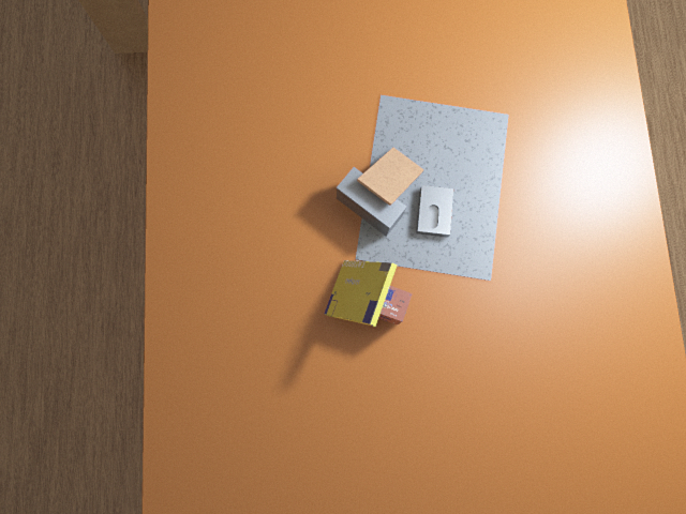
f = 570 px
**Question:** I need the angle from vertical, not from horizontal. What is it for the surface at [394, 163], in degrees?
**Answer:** ~55°.

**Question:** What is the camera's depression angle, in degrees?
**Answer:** ~79°.

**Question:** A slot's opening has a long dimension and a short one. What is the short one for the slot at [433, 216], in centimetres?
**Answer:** ~2.2 centimeters.

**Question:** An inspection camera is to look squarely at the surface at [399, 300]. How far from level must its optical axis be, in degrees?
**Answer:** ~90°.

